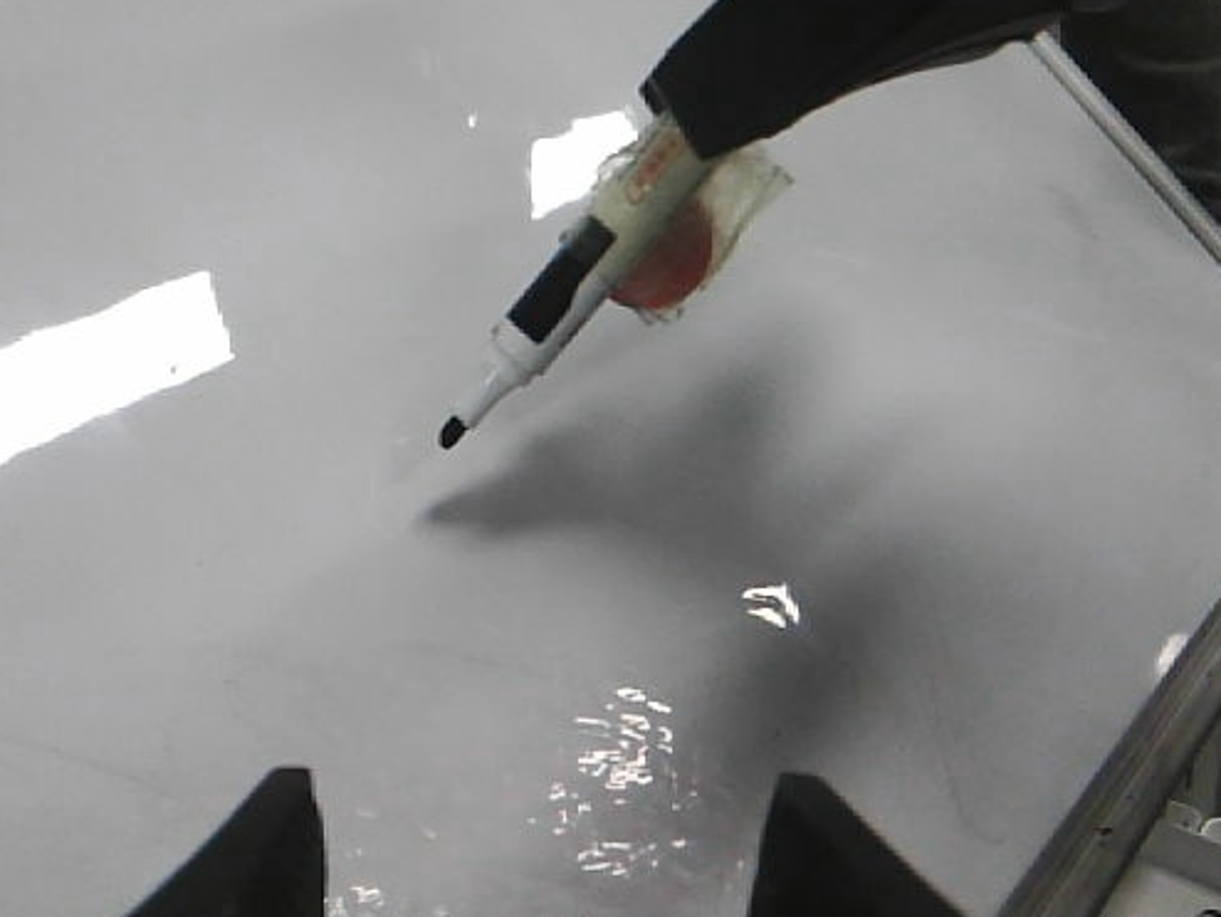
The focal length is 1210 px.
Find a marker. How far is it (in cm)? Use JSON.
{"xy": [641, 198], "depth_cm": 25.3}
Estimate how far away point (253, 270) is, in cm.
29.2
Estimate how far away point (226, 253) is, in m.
0.29
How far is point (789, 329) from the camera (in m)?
0.38
